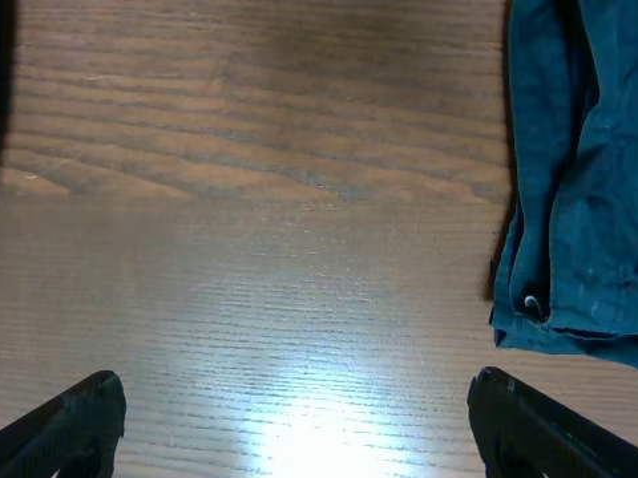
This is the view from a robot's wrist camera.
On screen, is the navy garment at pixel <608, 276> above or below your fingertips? above
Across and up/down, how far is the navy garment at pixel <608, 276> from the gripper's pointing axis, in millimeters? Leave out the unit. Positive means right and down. [181, 57]
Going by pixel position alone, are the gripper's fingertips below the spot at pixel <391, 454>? no
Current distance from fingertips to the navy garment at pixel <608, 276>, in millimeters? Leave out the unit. 238
